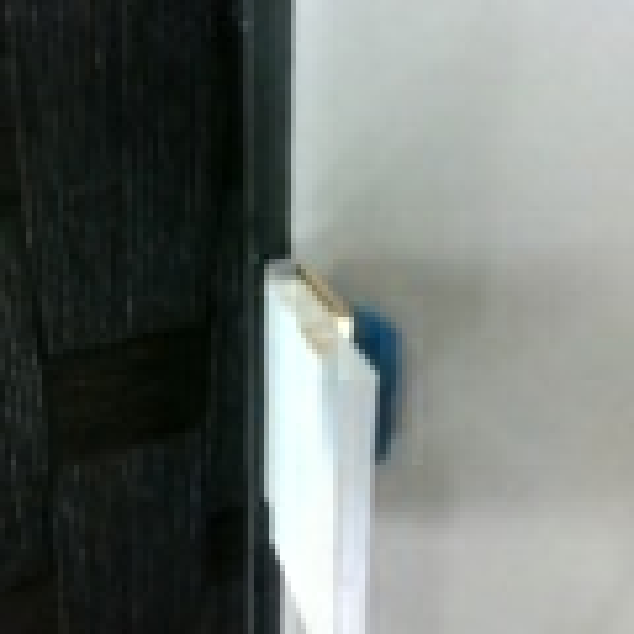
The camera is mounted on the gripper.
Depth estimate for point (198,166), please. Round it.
0.16 metres
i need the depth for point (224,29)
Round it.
0.15 metres
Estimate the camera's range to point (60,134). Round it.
0.14 metres
